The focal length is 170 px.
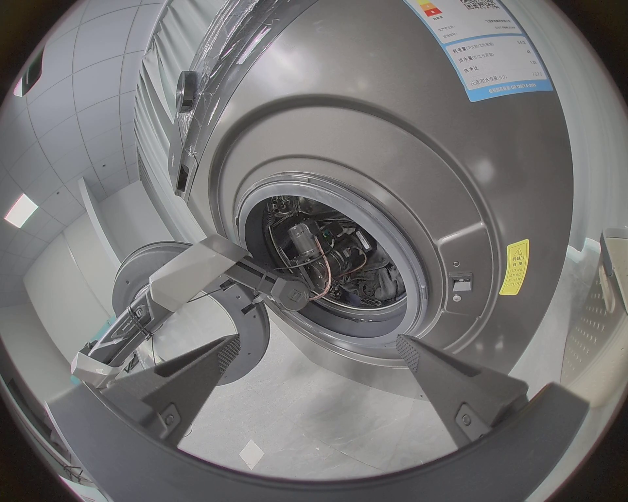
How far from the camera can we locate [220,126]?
0.156 m

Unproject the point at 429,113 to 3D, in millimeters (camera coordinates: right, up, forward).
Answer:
(69, 82, 71)

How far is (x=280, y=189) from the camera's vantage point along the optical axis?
0.584 ft

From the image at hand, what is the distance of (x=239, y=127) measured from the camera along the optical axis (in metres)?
0.150

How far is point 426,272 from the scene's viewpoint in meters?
0.142

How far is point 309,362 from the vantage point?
0.652m

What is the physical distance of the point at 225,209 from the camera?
0.927ft

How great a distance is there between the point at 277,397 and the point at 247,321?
1.509 ft

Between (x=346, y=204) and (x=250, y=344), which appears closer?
(x=346, y=204)

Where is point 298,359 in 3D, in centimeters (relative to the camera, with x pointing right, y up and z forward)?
(-7.0, -49.5, 69.1)

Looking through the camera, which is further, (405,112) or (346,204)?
(346,204)

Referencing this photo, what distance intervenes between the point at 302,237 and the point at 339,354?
0.300m

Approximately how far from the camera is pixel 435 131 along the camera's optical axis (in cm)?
7.6

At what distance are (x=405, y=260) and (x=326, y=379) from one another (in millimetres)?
624

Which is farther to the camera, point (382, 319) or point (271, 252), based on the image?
point (271, 252)

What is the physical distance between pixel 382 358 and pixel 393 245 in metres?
0.260

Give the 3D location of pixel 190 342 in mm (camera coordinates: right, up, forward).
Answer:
(-332, -248, 358)

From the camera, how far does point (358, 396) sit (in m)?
0.436

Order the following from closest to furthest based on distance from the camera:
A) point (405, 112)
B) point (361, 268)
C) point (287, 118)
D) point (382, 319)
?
point (405, 112) → point (287, 118) → point (382, 319) → point (361, 268)

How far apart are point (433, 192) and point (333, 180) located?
0.083 meters

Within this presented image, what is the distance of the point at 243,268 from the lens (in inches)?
9.85

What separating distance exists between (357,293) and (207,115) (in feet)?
1.346

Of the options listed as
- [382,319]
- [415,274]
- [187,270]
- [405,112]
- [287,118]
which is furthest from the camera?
[382,319]
